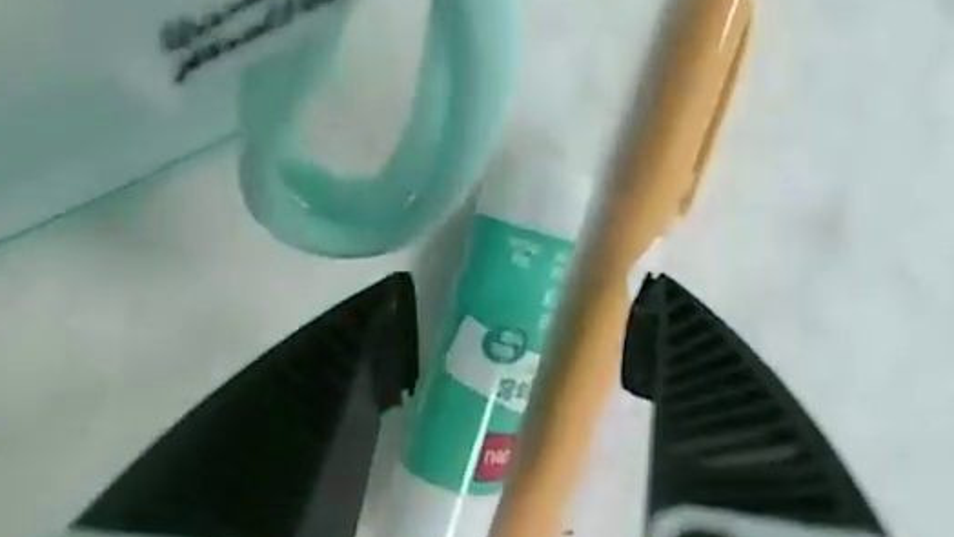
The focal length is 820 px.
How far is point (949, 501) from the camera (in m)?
0.171
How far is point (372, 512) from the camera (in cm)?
15.6
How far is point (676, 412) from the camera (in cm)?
10.5
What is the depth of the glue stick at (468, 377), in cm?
14.8
